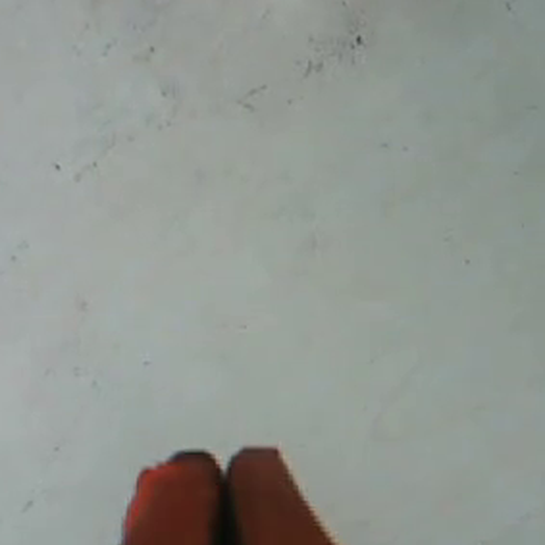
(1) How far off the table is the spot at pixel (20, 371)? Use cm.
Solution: 0.0 cm
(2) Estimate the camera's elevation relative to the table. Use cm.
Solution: 24.5 cm
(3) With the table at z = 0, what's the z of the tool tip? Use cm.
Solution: 13.3 cm
